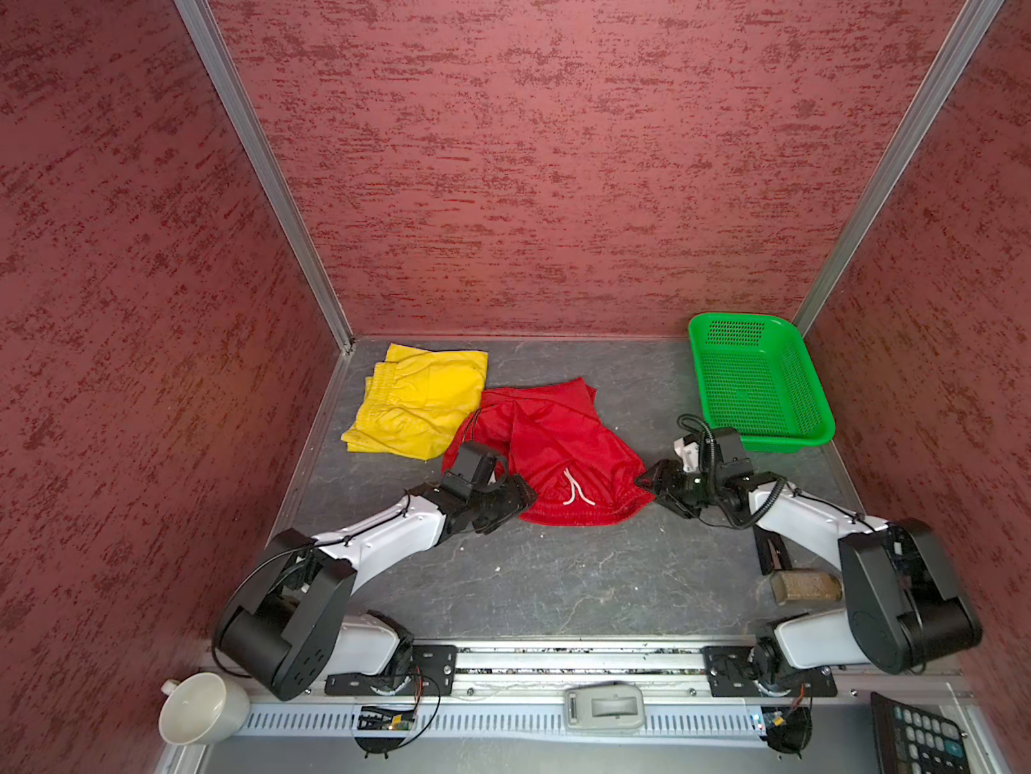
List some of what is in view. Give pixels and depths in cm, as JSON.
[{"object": "small wooden block", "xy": [787, 585], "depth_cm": 80.0}, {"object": "black calculator", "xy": [908, 740], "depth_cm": 68.1}]
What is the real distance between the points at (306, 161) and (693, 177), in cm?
76.2
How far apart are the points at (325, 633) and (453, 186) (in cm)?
80.8
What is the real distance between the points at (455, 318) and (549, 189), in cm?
43.5
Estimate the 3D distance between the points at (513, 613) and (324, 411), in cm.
68.0
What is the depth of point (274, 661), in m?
0.417
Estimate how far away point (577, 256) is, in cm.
106.1
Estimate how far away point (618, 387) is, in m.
1.145
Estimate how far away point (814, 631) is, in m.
0.584
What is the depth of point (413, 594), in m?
0.831
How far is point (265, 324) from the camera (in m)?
0.935
